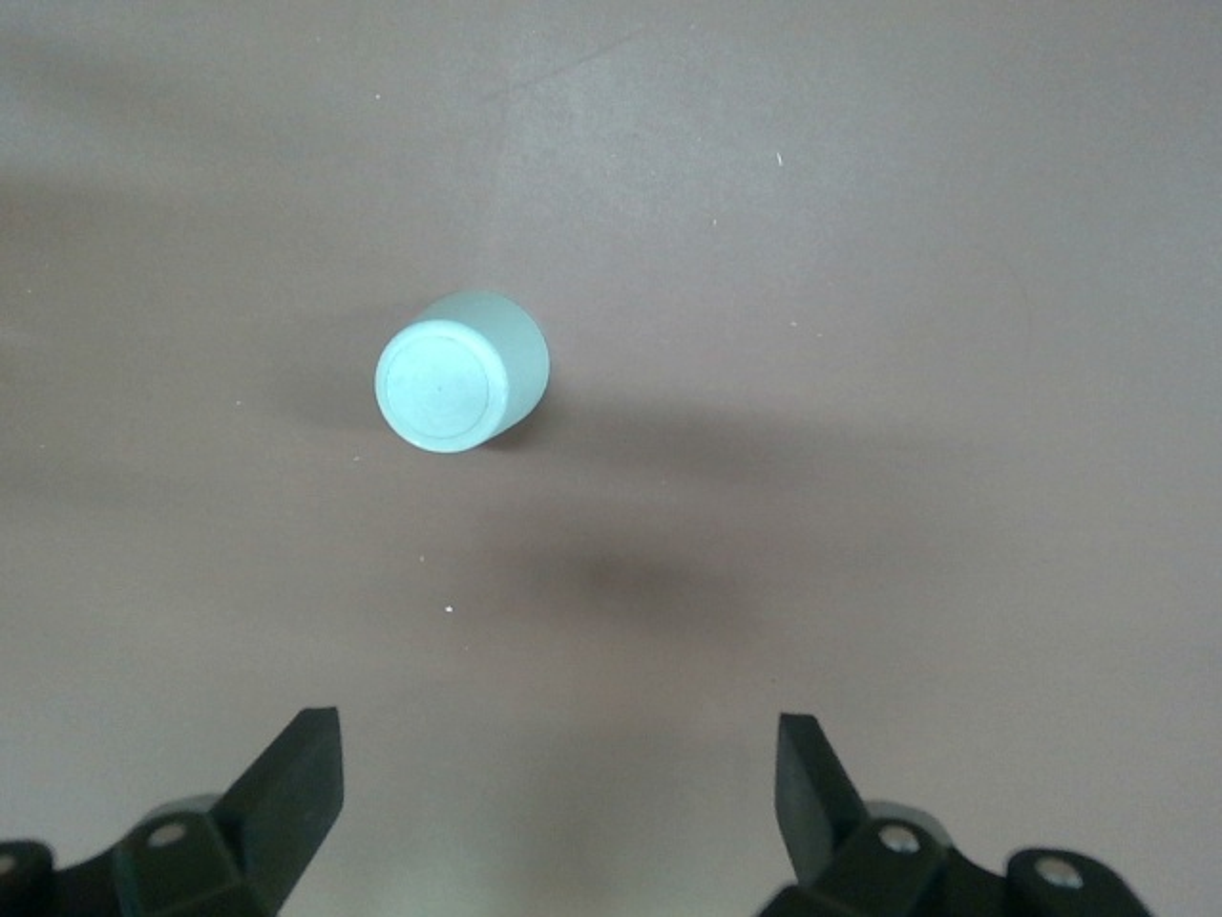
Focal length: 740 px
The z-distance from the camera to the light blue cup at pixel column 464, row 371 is 305 millimeters.
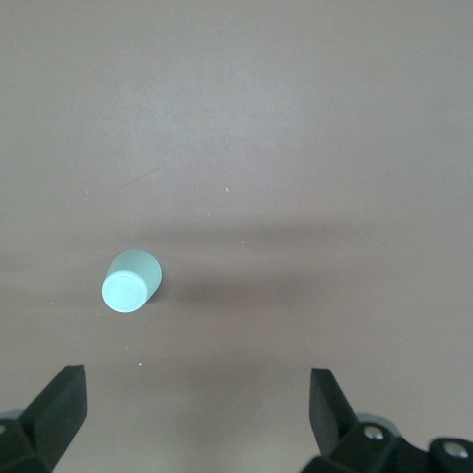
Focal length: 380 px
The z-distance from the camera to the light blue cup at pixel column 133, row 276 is 478 millimeters.
